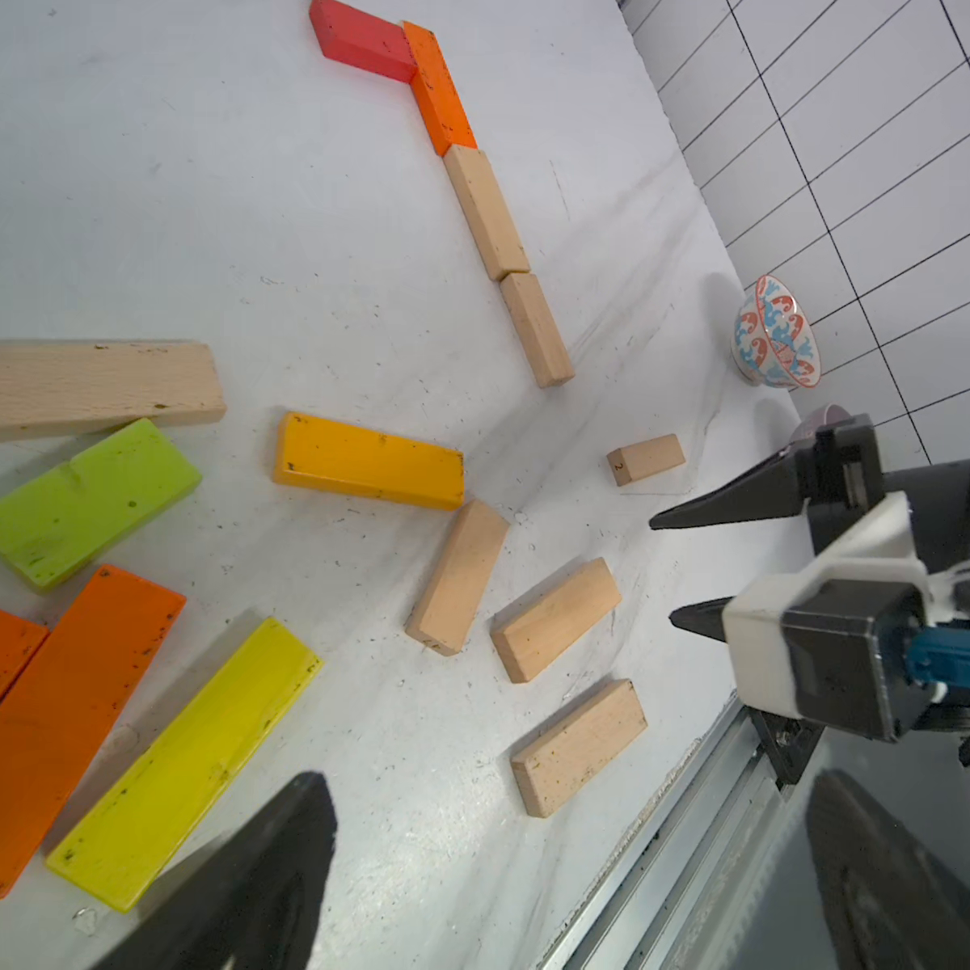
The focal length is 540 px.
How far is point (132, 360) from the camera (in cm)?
21.2
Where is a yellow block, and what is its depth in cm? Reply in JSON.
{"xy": [118, 850], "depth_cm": 17.1}
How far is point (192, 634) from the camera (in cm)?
21.0
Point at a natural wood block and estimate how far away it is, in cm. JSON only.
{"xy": [581, 745], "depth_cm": 29.7}
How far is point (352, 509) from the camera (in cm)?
26.6
